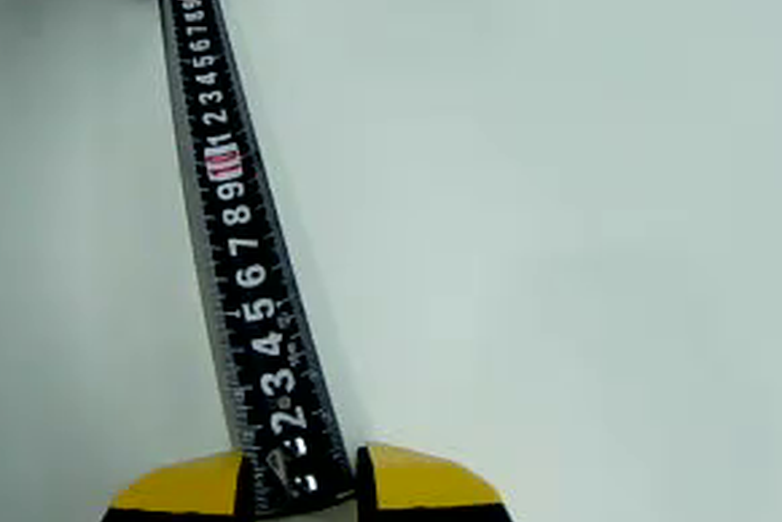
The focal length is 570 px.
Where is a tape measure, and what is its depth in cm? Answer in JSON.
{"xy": [280, 415], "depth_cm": 12.7}
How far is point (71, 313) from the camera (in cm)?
16.1
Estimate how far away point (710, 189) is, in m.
0.162
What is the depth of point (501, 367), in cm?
14.0
